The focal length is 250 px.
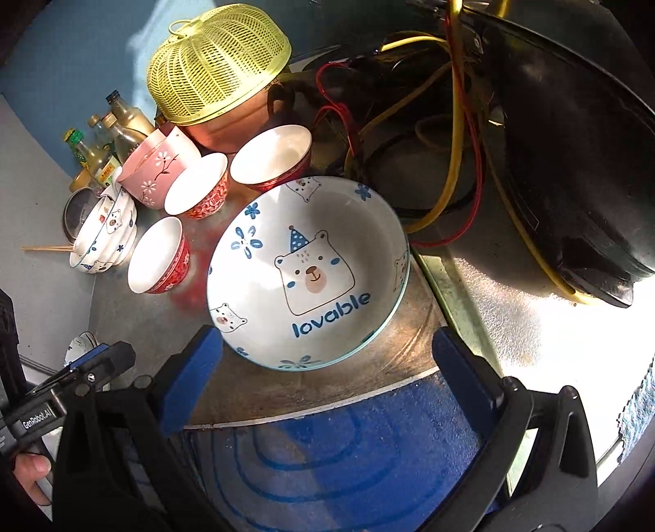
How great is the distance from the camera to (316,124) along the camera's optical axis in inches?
12.47

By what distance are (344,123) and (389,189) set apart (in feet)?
0.28

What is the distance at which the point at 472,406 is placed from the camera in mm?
65

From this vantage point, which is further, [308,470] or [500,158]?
[500,158]

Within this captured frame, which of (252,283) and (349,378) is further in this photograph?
(252,283)

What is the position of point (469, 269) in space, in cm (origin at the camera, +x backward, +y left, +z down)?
(-18.9, -12.5, 0.8)

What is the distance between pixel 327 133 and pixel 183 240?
255 mm

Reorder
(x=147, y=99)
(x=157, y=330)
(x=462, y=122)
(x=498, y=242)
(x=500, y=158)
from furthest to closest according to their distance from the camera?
(x=147, y=99) > (x=157, y=330) > (x=500, y=158) > (x=498, y=242) > (x=462, y=122)

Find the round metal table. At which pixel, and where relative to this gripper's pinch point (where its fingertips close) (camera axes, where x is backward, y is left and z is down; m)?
(409,356), offset (-0.053, -0.068, 0.041)

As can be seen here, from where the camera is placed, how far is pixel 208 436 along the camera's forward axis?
19.3cm

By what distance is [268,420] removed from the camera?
7.46 inches

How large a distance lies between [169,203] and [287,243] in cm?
20.2

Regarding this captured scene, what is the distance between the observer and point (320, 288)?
22.2 centimetres

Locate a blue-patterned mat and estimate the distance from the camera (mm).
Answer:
(327, 450), 166 mm

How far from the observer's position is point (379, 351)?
0.19m

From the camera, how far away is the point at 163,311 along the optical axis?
28.2 centimetres

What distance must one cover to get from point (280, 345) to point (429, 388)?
0.428ft

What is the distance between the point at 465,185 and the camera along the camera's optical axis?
0.22m

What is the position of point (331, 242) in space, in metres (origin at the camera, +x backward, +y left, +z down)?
(-0.241, -0.008, -0.017)

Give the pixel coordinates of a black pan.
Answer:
(573, 143)
